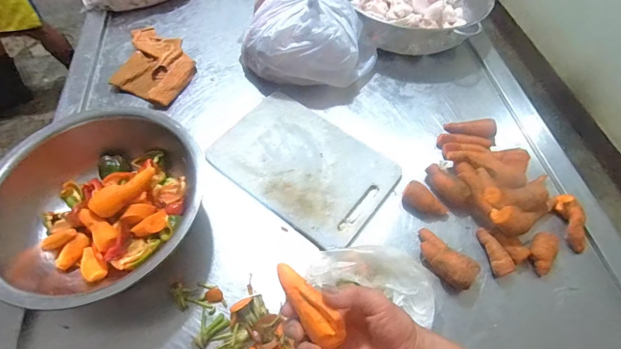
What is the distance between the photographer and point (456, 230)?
645 millimetres

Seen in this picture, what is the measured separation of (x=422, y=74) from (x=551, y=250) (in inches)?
19.43

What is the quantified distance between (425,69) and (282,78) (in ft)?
1.263

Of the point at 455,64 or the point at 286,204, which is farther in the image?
the point at 455,64

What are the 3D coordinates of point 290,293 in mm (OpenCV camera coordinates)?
(-21, 126, 364)

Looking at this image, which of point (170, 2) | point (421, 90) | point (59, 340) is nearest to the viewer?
point (59, 340)

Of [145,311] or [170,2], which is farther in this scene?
[170,2]

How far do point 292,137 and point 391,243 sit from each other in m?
0.289

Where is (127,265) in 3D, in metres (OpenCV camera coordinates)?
(-0.295, 0.146, 0.547)

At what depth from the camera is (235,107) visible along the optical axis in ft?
2.583

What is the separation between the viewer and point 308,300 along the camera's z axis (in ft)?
1.181

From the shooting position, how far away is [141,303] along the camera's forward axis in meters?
0.550

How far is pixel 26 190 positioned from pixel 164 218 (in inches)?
9.09

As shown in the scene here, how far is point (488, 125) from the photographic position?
0.714 meters

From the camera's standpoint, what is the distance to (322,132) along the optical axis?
2.385ft

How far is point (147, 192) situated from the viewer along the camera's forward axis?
620 mm

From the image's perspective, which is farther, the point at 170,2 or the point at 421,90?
the point at 170,2

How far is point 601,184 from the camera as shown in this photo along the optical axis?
1.665 m

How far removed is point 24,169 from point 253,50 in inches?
18.95

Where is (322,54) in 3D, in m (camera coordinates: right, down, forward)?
(0.025, -0.253, 0.712)

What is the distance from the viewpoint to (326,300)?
0.350 metres

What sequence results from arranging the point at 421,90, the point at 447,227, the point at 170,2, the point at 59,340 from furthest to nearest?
the point at 170,2
the point at 421,90
the point at 447,227
the point at 59,340

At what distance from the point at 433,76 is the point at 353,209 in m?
0.447
